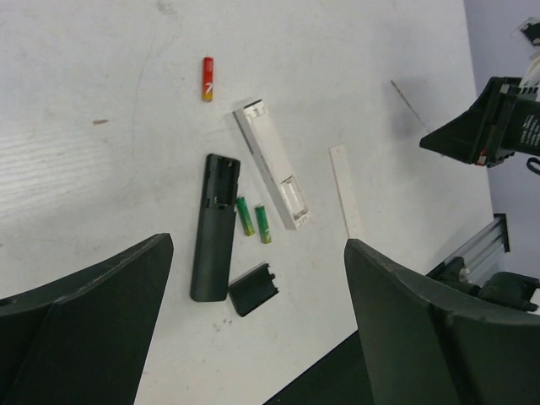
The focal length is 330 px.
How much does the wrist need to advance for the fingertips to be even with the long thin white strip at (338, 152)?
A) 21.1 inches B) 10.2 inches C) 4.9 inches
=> B
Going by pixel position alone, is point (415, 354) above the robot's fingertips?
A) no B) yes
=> A
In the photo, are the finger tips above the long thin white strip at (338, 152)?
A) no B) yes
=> A
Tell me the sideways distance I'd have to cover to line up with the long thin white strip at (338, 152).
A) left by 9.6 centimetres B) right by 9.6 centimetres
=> B
